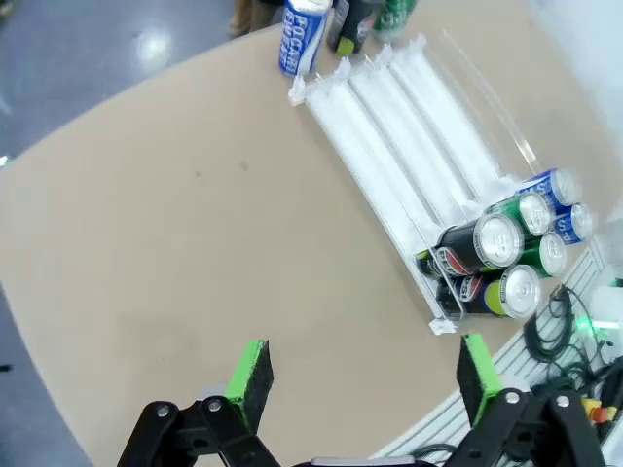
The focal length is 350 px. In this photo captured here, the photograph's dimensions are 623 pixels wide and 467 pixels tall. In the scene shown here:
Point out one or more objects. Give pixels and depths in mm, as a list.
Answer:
- floor [157, 46]: 1408 mm

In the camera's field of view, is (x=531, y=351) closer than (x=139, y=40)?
Yes

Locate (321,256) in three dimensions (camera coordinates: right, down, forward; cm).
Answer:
(0.6, 0.8, 42.9)

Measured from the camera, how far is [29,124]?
1.224 metres

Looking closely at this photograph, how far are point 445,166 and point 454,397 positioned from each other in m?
0.425

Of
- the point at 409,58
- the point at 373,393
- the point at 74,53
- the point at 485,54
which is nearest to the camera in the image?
the point at 373,393

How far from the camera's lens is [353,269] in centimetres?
43.6

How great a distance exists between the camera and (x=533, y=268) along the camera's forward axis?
13.45 inches

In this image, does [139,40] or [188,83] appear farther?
[139,40]

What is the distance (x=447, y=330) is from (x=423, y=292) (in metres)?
0.059

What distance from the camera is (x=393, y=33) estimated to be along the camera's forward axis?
0.474 meters

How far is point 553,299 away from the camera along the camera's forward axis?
2.171 feet

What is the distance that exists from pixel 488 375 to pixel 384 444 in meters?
0.373

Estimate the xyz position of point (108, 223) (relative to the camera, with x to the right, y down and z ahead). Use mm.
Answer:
(-257, -33, 382)

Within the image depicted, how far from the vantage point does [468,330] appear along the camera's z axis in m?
0.459

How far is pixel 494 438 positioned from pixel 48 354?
477 millimetres

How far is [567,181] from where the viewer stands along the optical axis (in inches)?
14.01

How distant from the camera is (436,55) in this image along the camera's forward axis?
1.664 feet
